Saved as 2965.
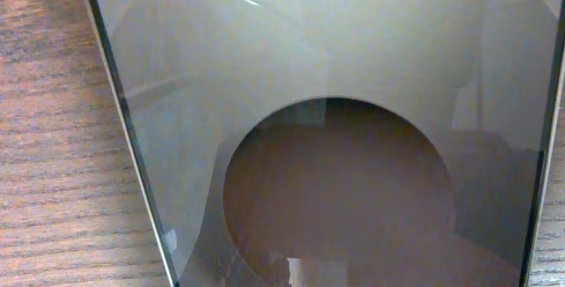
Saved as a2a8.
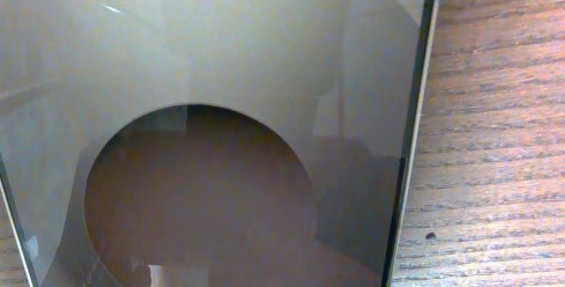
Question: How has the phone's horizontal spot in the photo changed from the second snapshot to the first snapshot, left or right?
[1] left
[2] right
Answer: 2

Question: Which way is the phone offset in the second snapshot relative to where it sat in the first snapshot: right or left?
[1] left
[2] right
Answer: 1

